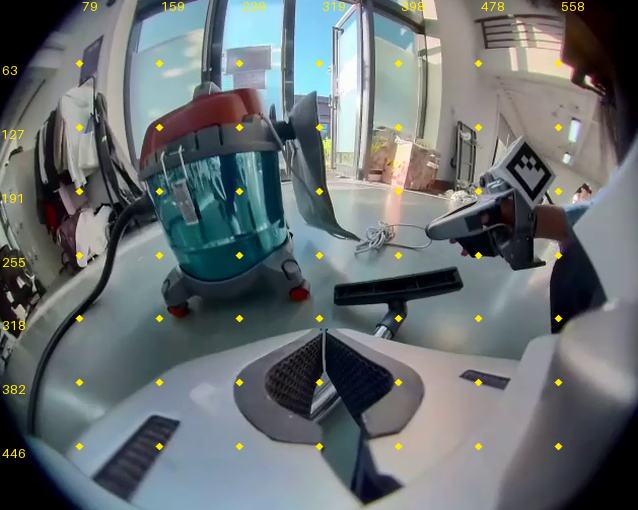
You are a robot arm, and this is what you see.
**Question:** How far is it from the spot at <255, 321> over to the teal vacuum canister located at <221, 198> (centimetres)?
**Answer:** 25.6

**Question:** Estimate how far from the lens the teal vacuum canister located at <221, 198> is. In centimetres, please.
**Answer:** 21.2

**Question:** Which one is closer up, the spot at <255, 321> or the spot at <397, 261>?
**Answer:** spot at <255, 321>

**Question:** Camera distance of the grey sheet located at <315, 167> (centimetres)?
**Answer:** 29.1

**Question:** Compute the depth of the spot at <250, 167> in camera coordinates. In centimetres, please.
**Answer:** 22.4

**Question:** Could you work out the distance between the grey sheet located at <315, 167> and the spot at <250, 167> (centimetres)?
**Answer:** 13.1

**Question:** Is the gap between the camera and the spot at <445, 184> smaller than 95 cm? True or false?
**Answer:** false

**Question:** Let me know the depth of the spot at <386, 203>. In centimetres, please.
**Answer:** 102.5

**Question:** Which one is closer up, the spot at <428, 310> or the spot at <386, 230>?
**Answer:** spot at <428, 310>

